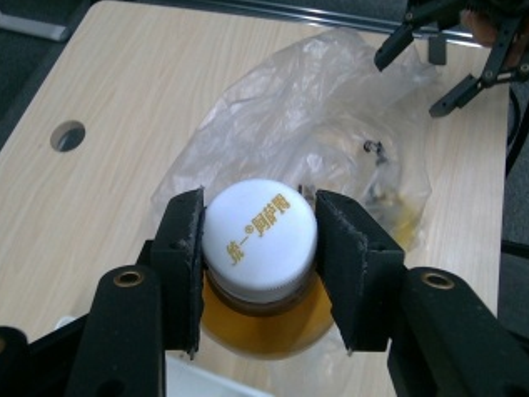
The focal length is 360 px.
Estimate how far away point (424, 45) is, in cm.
46.3
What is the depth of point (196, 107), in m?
0.470
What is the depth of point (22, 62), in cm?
153.3
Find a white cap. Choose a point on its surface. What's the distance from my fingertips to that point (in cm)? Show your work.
Where the fingertips would meet: pixel (259, 220), depth ≈ 11.4 cm
White cap: pixel (259, 239), depth ≈ 8.9 cm
Ahead = object depth − fingertip depth = 8.9 − 11.4 = -2.5 cm
Right of the fingertips ≈ -0.2 cm
Down from the fingertips ≈ 0.3 cm
Distance = √(ahead² + right² + down²) = √((-2.5)² + (-0.2)² + 0.3²) = 2.5 cm
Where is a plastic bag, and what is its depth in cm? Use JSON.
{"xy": [316, 125], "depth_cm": 38.1}
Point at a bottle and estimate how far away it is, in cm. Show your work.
Location: (266, 317)
Edge pixels: (267, 180), (267, 357)
Span in pixels = 357 − 180 = 177 px
True span ≈ 4.8 cm
Distance from the camera = focal length × true span ÷ span in pixels = 360 × 4.8 ÷ 177 = 9.8 cm
